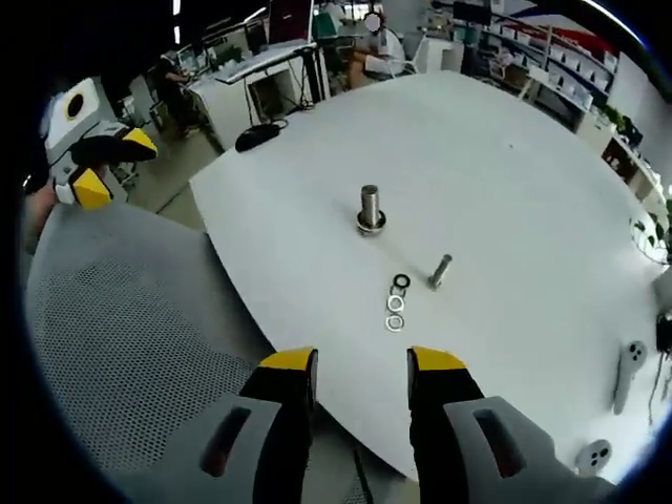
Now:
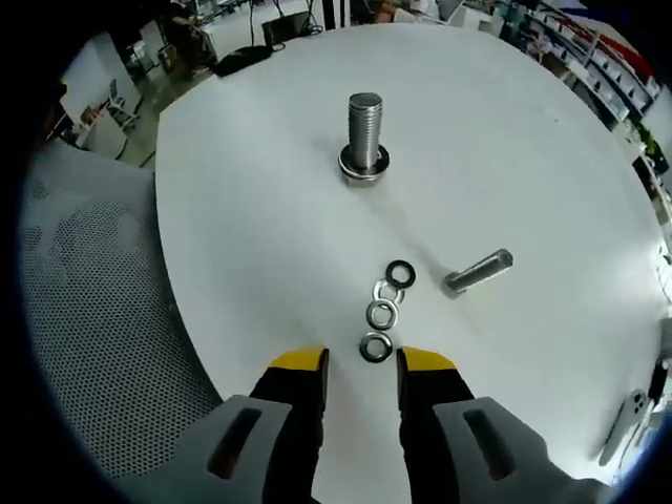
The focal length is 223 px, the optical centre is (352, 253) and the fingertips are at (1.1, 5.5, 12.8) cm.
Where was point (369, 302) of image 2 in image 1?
[386, 299]
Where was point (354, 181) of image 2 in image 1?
[367, 233]
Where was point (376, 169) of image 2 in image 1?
[379, 224]
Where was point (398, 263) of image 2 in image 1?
[399, 275]
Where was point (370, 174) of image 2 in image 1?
[376, 228]
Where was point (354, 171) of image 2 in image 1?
[366, 227]
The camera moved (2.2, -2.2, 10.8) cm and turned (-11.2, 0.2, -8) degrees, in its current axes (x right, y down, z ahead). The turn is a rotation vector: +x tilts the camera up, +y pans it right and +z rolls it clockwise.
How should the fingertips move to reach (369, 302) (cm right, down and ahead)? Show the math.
Match in image 1: (386, 299)
Lens distortion: small
Corrected for the turn = (386, 299) rotated by (11.2, -0.2, 8) degrees = (381, 259)
Parallax in y = 259 − 302 = -43 px
Pixels from centre = 259 − 253 = 6 px
Depth = (focal length × move down − pixels from centre × move ahead) ÷ parallax = (223 × (-2.2) − 6 × 10.8) ÷ (-43) = (-490.6 − 64.8) ÷ (-43) = -555.4 ÷ (-43) = 12.9 cm
Right of the camera = (x − centre x) × depth ÷ focal length = (369 − 352) × 12.9 ÷ 223 = 1.0 cm
Down from the camera = (y − centre y) × depth ÷ focal length = (302 − 253) × 12.9 ÷ 223 = 2.8 cm
Offset = (right, down, depth) − fingertips = (1.0, 2.8, 12.9) − (1.1, 5.5, 12.8) = (-0.1, -2.7, 0.1) cm
Between the fingers? no
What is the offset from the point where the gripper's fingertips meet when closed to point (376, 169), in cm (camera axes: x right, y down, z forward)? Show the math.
Match in image 1: (379, 224)
Lens distortion: too large to triangulate
Depth by eye ≈ 14.4 cm
Right of the camera ≈ 1.6 cm
Down from the camera ≈ -5.7 cm
Offset = (right, down, depth) − fingertips = (1.6, -5.7, 14.4) − (1.1, 5.5, 12.8) = (0.5, -11.2, 1.6) cm
Between the fingers? no
